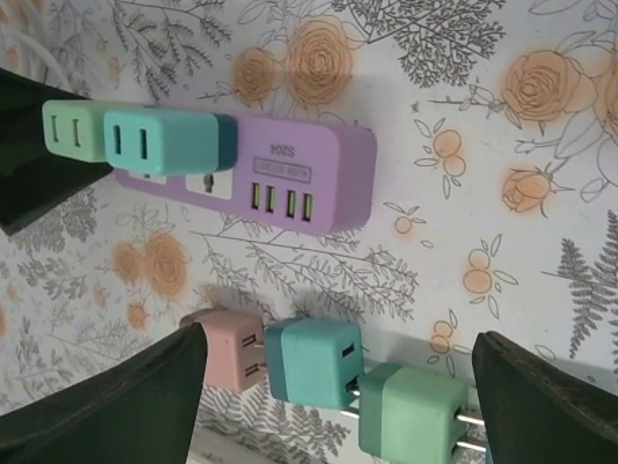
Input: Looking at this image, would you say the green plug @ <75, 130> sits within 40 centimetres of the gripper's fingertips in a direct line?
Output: Yep.
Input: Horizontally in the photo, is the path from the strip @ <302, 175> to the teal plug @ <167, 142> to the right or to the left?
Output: Left.
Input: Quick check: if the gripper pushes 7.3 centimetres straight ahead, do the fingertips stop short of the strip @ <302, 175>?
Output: Yep.
